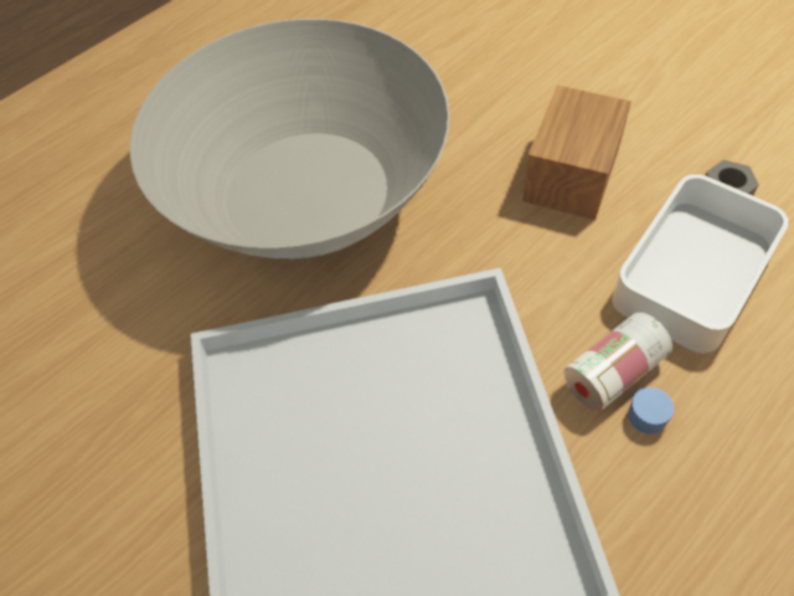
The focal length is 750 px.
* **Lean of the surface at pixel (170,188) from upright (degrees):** 32
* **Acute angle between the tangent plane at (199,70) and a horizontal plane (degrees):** 65
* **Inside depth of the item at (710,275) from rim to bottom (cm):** 2.8
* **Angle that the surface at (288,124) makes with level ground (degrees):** 52
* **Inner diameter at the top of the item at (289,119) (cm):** 21.7
